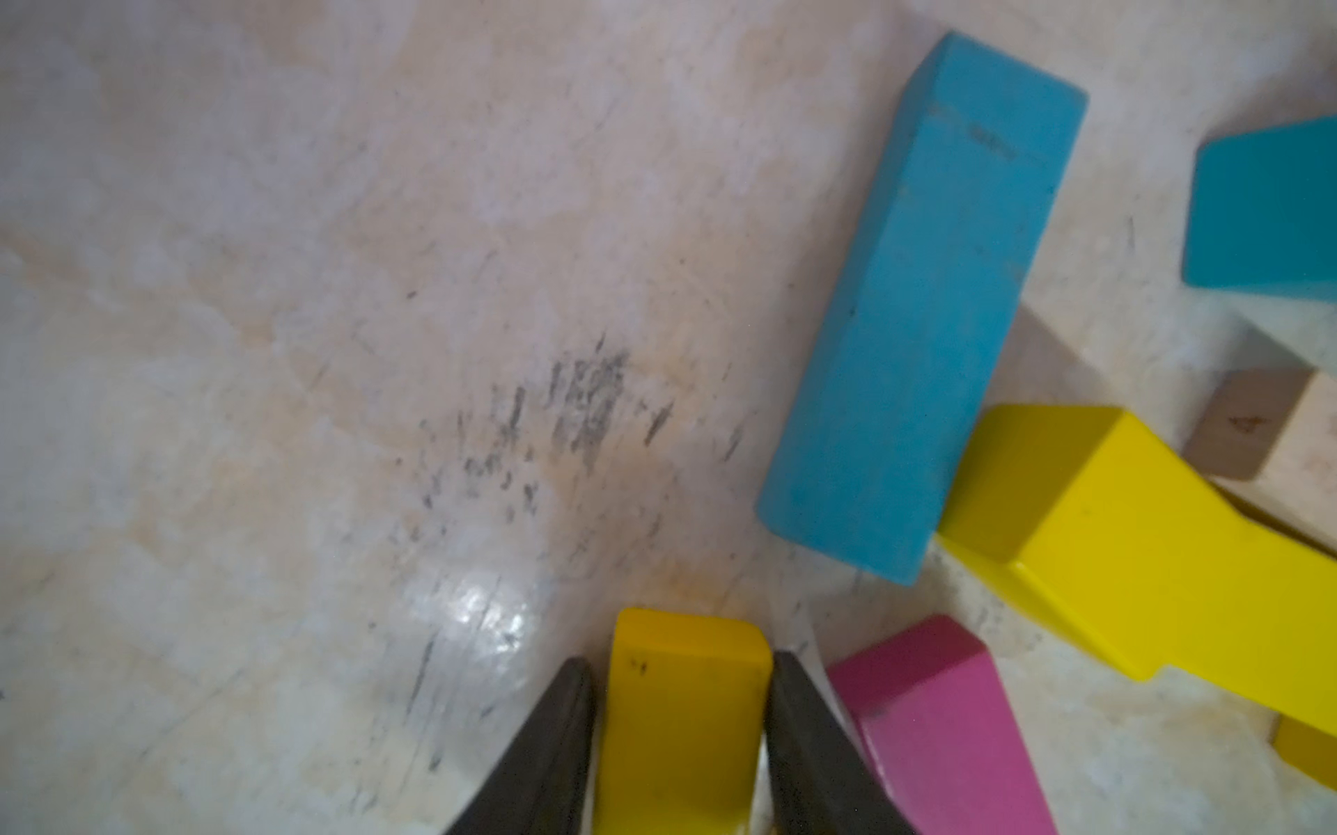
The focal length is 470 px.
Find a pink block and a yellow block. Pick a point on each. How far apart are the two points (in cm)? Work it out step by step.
Pink block: pixel (921, 694), depth ≈ 8.7 cm
Yellow block: pixel (689, 668), depth ≈ 8.5 cm
Difference in the image plane ≈ 4.3 cm
Depth difference = 8.7 - 8.5 = 0.2 cm
Distance = √(difference in the image plane² + depth difference²) = √(4.3² + 0.2²) = 4.3 cm
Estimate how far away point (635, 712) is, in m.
0.09
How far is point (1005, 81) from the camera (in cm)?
8.3
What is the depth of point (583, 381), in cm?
9.5
